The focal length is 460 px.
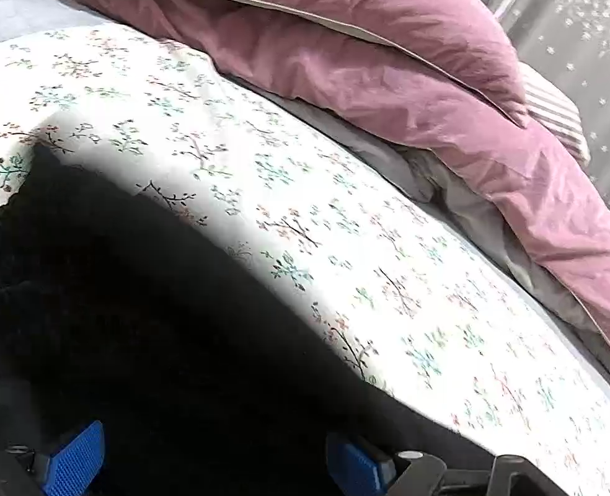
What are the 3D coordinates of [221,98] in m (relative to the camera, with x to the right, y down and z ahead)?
(-0.081, -0.157, 0.455)

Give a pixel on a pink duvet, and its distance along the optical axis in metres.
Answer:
[353,23], 0.530 metres

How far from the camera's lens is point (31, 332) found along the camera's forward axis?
0.14 m

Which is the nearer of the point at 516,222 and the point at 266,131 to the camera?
the point at 266,131

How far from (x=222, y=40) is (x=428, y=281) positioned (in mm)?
389

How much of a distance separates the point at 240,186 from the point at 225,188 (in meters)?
0.02

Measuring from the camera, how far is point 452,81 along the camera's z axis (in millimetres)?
555

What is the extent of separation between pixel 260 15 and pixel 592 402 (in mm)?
659

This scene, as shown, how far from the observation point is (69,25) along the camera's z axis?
0.43 m

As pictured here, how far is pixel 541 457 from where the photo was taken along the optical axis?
1.086ft

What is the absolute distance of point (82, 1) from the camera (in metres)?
0.51

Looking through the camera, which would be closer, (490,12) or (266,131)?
(266,131)

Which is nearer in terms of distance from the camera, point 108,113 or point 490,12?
point 108,113

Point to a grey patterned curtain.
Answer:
[601,23]

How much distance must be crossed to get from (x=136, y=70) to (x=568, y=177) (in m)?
0.59

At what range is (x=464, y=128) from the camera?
1.777 ft

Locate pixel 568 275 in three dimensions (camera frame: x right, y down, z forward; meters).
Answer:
(0.388, 0.024, 0.593)

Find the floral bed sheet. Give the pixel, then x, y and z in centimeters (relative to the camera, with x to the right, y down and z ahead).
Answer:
[291,159], at (-1.2, -8.5, 43.7)

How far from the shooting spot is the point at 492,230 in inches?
23.34

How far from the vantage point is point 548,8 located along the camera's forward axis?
1617 mm
